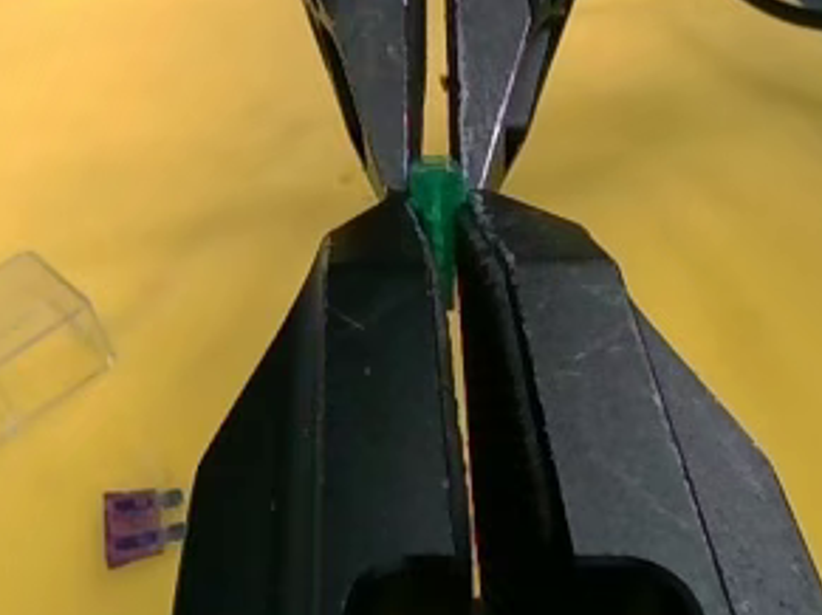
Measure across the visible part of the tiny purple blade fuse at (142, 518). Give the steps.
Actual span ≈ 1.6 cm
Endpoints: (142, 489), (142, 559)
Span in the image = 559 − 489 = 70 px
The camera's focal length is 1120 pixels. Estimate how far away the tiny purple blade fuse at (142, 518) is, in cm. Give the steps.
Depth = focal length × actual span / span in the image = 1120 × 1.6 / 70 = 25.6 cm
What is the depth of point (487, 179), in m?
0.110
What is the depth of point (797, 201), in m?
0.290
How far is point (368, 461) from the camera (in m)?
0.064
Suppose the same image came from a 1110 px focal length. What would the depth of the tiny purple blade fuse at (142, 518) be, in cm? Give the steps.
Depth = focal length × actual span / span in the image = 1110 × 1.6 / 70 = 25.4 cm
